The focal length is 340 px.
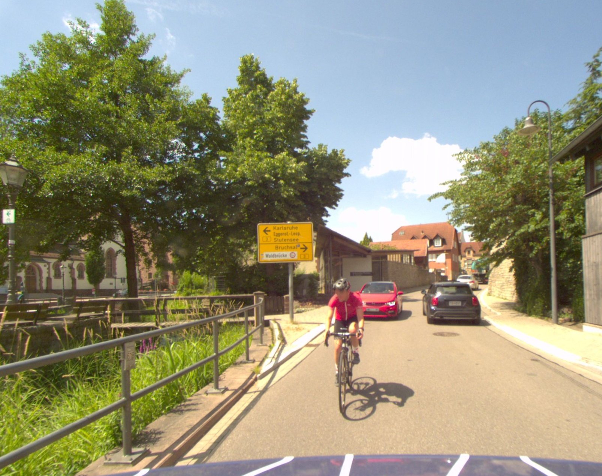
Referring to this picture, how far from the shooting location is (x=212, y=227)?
21.5 meters

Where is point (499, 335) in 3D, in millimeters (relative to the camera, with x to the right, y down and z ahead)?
(5978, 2879, 9162)

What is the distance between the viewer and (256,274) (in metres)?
21.1

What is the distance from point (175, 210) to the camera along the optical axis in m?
19.6

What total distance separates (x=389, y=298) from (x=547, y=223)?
600 cm

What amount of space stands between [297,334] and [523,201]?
925cm

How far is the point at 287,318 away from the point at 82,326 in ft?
20.9

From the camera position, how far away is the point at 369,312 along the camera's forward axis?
12.1 m

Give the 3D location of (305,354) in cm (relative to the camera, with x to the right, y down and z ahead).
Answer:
(15, 262, 750)

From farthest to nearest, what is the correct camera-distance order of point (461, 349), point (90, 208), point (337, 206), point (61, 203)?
point (337, 206) → point (61, 203) → point (90, 208) → point (461, 349)

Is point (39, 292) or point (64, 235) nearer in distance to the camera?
point (64, 235)

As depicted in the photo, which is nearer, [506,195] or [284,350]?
[284,350]

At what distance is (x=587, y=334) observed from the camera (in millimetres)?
7368

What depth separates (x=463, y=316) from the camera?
30.8ft

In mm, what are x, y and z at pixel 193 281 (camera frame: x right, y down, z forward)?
(-8178, 3560, 28107)

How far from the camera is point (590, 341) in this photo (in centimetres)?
719

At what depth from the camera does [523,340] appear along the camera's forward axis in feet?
26.6

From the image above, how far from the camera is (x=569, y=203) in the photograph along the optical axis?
35.5ft

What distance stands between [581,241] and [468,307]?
4.25 metres

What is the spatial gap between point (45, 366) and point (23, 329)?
910 millimetres

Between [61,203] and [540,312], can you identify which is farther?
[61,203]

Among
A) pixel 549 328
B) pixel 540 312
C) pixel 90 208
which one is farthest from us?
pixel 90 208

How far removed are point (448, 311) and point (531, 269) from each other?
6.70m
